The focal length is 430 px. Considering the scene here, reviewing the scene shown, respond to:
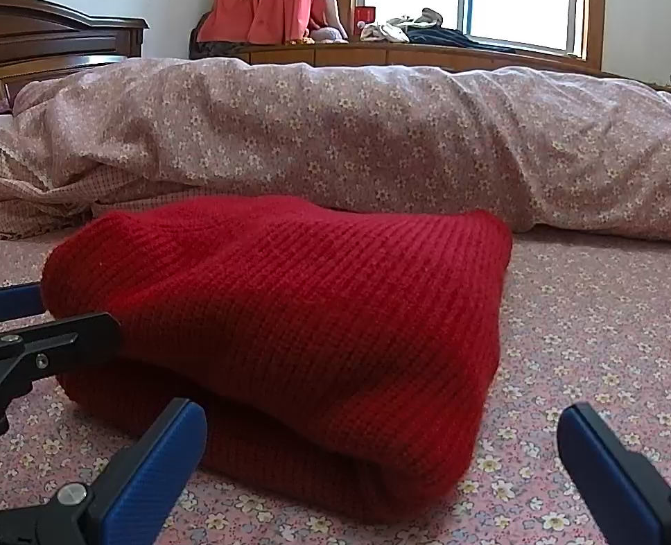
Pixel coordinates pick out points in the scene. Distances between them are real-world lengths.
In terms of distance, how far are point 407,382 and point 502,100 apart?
364mm

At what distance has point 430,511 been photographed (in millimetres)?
153

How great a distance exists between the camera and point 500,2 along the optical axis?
81.20 inches

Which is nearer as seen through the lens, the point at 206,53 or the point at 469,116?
the point at 469,116

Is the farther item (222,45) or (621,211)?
(222,45)

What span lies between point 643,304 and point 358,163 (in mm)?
290

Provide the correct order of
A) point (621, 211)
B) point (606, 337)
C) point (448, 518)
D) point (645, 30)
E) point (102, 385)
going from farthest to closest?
point (645, 30)
point (621, 211)
point (606, 337)
point (102, 385)
point (448, 518)

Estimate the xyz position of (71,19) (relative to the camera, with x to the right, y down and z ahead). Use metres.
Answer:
(-1.141, -1.050, 1.290)

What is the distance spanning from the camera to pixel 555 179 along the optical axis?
0.376m

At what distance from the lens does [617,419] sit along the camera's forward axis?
0.184 metres

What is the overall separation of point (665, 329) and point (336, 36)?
238.7cm

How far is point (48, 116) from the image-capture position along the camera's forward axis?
46.9cm

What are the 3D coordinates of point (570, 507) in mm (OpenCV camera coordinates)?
(99, 102, 142)

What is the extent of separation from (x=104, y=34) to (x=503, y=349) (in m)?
2.078

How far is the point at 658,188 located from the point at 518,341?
0.290 meters

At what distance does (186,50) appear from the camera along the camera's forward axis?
218.3 centimetres

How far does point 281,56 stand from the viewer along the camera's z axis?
2.120 meters

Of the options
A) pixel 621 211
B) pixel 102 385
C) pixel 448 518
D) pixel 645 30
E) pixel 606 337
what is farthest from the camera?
pixel 645 30

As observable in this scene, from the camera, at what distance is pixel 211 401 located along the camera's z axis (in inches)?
7.12

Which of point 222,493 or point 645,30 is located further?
point 645,30

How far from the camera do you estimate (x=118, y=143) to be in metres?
0.421

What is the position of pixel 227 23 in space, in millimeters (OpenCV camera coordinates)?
(-667, -1459, 2139)

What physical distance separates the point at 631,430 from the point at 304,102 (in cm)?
37.8
